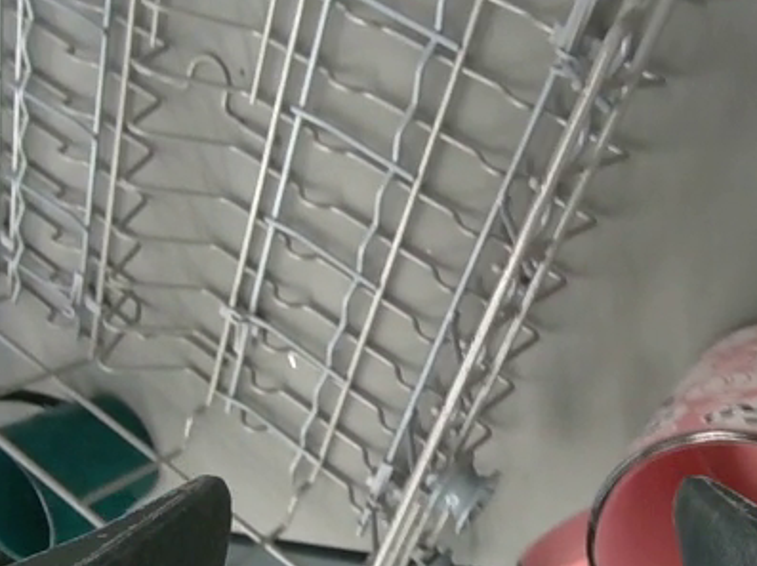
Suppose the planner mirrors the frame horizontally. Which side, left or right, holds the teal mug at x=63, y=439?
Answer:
right
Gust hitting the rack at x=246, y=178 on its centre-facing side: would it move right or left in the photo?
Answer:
left
